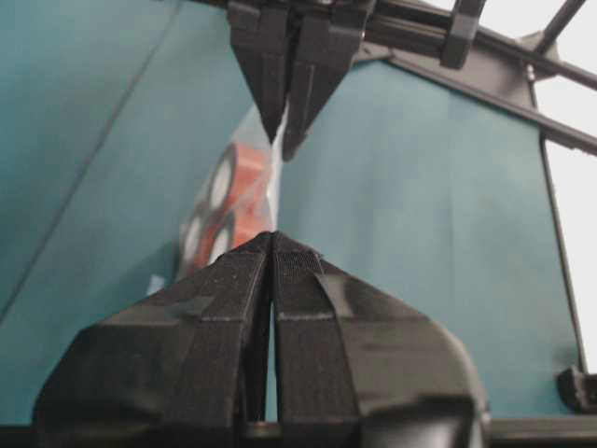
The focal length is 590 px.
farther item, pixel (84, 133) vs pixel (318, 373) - Pixel (84, 133).
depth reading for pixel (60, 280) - 406 mm.
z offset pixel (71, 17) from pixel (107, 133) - 89 mm.
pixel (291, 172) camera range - 550 mm.
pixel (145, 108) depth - 544 mm.
